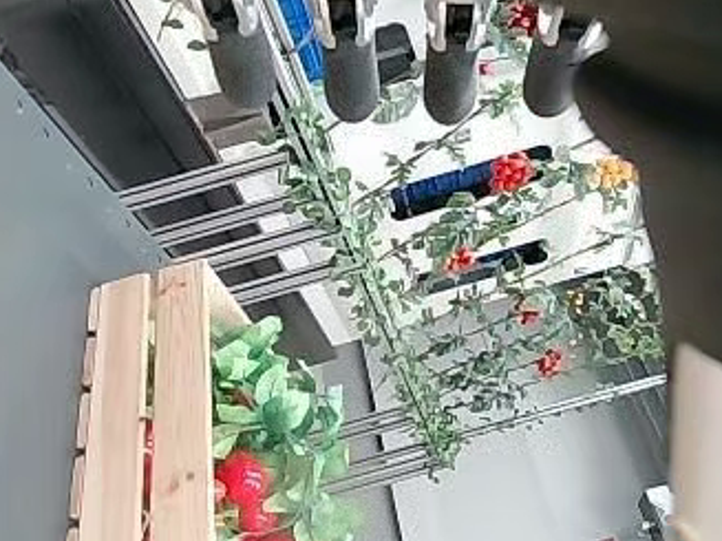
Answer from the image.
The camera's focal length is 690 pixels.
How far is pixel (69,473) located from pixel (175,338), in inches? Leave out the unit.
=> 7.0
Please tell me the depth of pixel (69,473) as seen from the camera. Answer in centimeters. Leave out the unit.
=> 71.4
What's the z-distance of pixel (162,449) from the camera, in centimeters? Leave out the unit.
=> 72.3
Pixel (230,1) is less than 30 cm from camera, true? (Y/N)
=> Y
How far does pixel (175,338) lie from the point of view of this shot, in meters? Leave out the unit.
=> 0.815
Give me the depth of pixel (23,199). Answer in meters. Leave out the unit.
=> 0.788
